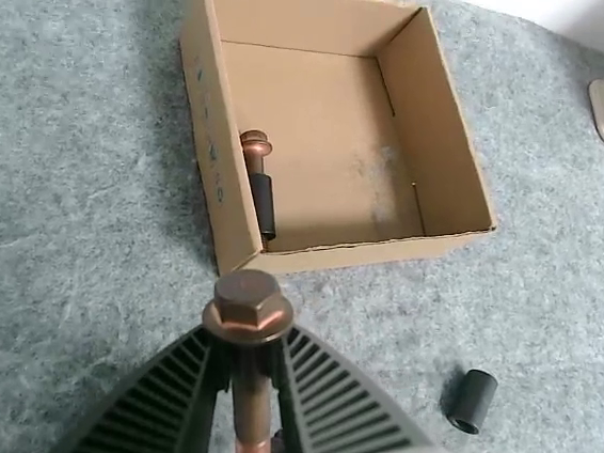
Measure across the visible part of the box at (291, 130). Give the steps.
True size ~ 15.9 cm
Endpoints: (195, 141), (459, 112)
Size in the image = sqrt((459 - 195)**2 + (141 - 112)**2) = 266 px
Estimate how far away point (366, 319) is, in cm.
28.4
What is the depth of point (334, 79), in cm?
32.7
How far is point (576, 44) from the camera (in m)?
0.470
